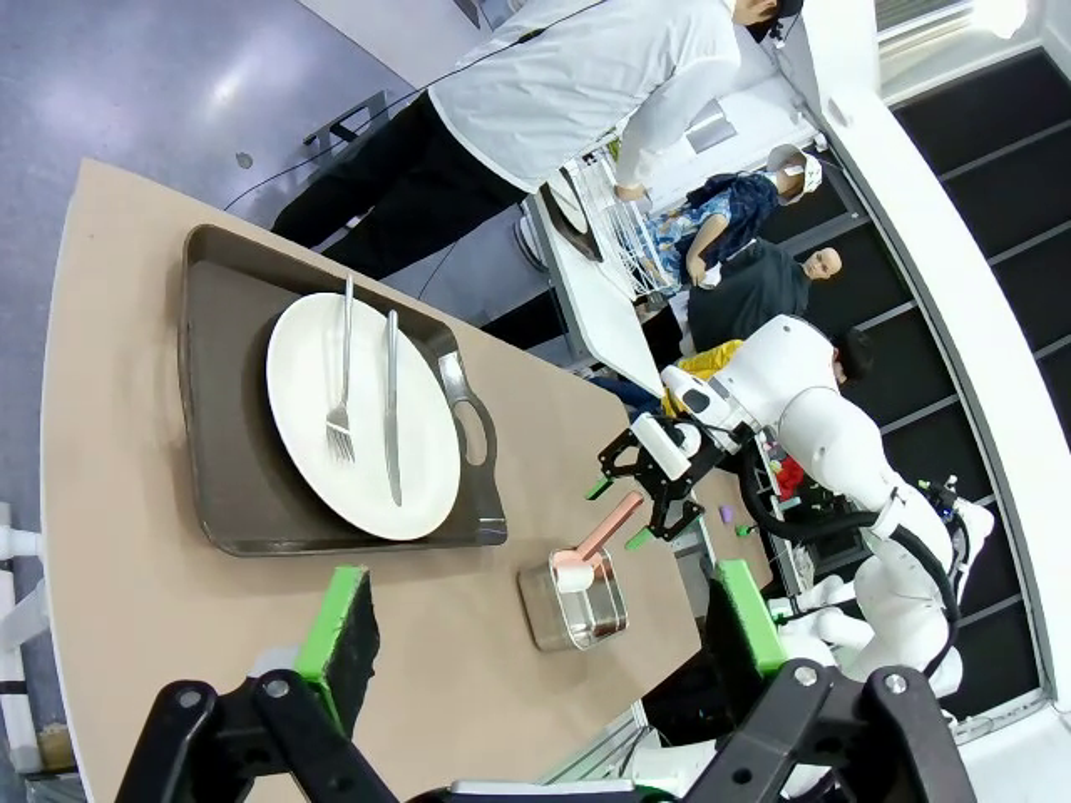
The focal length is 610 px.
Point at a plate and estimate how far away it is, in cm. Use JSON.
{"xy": [307, 338], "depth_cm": 52.9}
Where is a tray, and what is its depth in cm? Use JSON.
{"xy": [258, 509], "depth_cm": 43.4}
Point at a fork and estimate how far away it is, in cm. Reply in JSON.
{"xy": [340, 442], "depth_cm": 52.6}
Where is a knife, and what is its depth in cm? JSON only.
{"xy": [392, 317], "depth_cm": 64.1}
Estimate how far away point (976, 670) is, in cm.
298.3
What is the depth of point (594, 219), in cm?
182.0
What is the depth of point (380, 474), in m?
0.557
